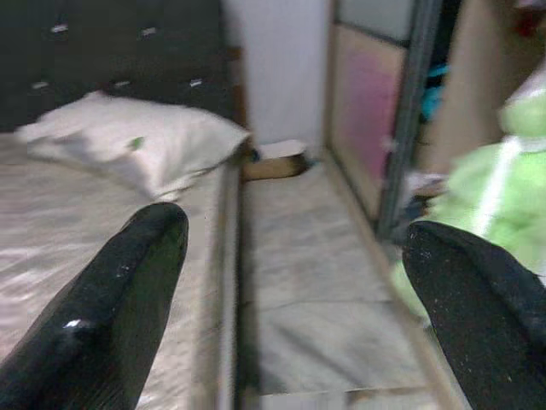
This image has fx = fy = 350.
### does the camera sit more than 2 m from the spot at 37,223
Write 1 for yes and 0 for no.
0

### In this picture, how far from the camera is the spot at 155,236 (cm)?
about 7.8 cm

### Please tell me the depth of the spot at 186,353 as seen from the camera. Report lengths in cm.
about 51.4 cm

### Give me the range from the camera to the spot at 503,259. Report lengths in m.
about 0.073 m

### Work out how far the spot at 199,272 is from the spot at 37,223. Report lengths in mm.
about 442 mm

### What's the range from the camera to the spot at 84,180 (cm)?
about 96.7 cm

